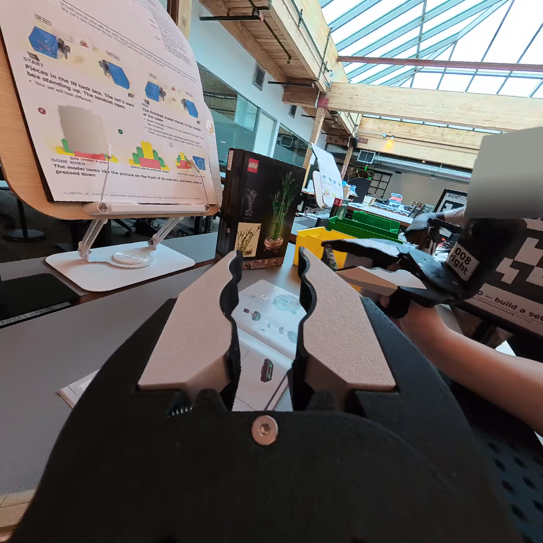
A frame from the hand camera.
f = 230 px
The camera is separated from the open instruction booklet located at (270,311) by 427mm.
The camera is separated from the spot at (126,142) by 342mm.
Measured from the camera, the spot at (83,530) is 38mm away.
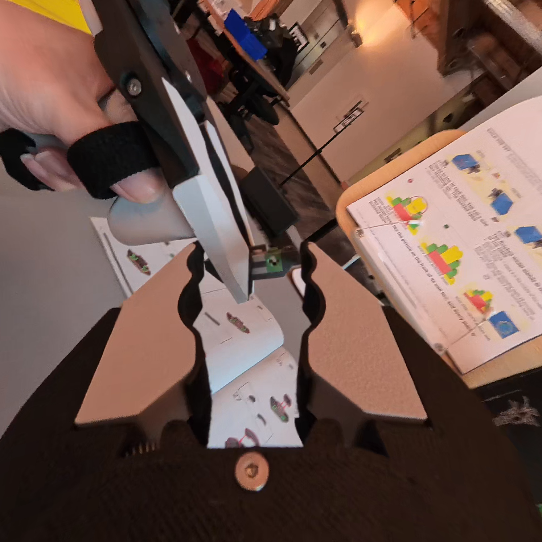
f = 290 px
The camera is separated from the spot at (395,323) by 87mm.
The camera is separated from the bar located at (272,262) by 146mm.
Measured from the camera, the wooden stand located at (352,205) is 461mm away.
